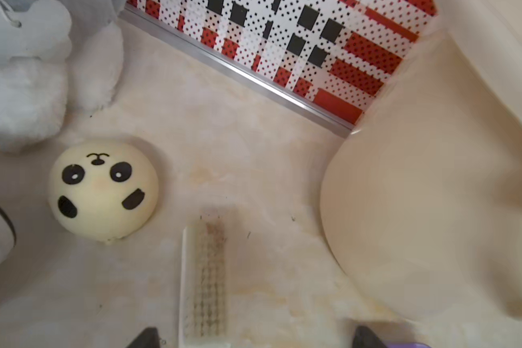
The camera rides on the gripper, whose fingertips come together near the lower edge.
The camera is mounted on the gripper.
Which gripper-frame move puts the fingers right at the bucket at pixel (426, 200)? No need to be exact.
Answer: 4 inches right, 1 inch up and 2 inches forward
How far are the pincers' tips from the brush at pixel (204, 305)? No need to be exact.
Answer: 4 inches
